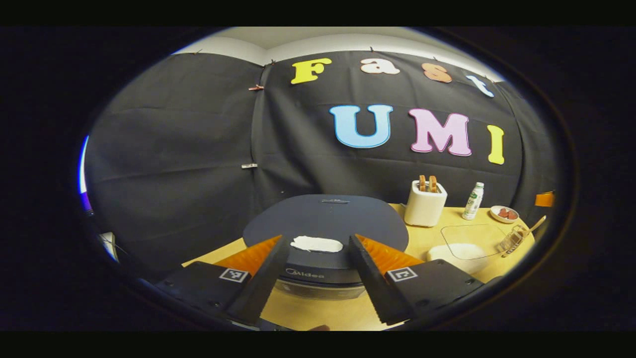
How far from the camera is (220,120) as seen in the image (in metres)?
0.766

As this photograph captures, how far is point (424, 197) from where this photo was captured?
0.480 meters

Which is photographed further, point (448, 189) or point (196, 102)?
point (448, 189)

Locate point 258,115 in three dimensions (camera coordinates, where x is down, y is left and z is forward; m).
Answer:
(-0.526, 0.421, 0.967)

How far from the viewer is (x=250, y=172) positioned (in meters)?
1.050

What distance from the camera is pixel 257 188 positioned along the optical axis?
1113 millimetres

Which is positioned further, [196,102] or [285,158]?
[285,158]

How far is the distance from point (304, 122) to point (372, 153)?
452 millimetres

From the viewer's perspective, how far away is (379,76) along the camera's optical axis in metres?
0.648

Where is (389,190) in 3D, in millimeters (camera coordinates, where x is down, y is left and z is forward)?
(62, -416, 862)

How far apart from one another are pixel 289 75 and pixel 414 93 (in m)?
0.790

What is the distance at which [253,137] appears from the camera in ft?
3.318

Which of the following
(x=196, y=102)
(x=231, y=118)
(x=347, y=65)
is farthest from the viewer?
(x=231, y=118)

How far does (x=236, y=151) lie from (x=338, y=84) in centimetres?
78.5

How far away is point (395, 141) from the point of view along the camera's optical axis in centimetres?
75.4

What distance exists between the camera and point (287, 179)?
1.065 m

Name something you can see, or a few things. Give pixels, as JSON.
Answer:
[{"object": "closed rice cooker", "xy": [325, 223]}]

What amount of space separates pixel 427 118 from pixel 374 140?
0.343 meters
